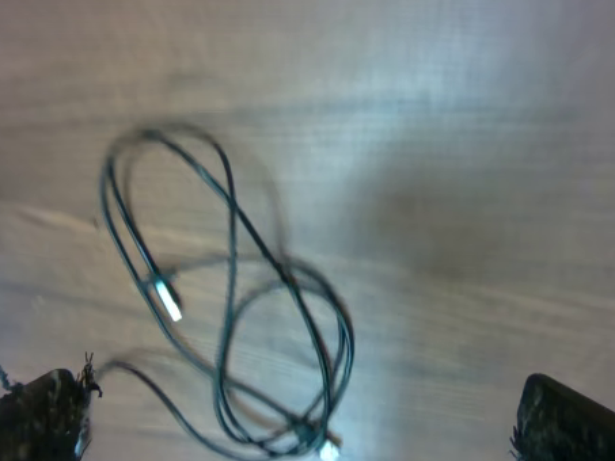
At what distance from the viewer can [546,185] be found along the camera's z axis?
288mm

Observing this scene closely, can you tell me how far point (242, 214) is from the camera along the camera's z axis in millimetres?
338

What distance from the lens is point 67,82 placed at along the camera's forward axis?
34.8cm

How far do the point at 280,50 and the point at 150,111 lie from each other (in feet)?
0.366

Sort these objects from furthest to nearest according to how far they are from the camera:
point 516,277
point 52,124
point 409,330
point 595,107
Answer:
1. point 52,124
2. point 409,330
3. point 516,277
4. point 595,107

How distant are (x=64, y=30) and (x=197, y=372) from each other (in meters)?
0.294

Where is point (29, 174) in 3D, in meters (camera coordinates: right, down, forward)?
(-0.237, -0.048, 0.373)

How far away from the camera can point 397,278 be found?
321 millimetres

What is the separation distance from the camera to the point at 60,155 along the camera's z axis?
1.189 feet

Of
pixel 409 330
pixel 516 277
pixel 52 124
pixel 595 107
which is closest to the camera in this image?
pixel 595 107

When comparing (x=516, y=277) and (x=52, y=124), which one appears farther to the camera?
(x=52, y=124)

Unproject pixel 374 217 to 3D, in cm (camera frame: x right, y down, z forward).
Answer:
(4.8, -0.9, 31.6)

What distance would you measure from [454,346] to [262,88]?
23.3 centimetres

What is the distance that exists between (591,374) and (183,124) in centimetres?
34.5

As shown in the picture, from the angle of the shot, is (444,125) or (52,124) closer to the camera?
(444,125)

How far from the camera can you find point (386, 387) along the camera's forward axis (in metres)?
0.340

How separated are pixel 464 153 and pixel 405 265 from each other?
87mm

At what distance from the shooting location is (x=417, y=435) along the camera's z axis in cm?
34.2

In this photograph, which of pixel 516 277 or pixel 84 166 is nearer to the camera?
pixel 516 277

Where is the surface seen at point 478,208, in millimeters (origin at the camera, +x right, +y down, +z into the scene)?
(116, -15, 300)

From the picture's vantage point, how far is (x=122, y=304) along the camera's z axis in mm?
378

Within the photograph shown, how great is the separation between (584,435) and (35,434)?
93mm

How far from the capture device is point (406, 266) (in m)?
0.318
